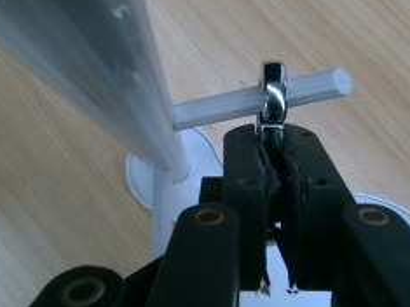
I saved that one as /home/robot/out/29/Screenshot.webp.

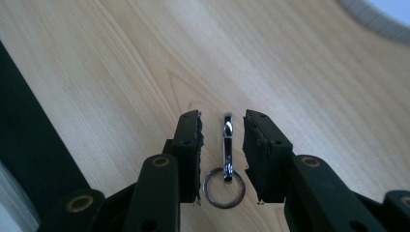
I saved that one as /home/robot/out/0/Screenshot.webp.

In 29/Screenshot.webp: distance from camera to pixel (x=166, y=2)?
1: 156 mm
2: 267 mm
2: 267 mm
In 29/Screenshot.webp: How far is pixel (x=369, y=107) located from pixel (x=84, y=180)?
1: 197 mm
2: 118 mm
1: 197 mm
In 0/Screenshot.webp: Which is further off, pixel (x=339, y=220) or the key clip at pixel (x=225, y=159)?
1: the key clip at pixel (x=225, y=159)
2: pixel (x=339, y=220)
1: the key clip at pixel (x=225, y=159)
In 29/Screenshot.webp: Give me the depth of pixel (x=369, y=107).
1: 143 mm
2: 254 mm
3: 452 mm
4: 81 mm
2: 254 mm
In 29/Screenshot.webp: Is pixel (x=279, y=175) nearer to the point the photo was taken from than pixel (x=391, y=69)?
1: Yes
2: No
1: Yes
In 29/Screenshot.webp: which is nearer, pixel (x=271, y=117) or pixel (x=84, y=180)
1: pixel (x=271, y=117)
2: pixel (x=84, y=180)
1: pixel (x=271, y=117)
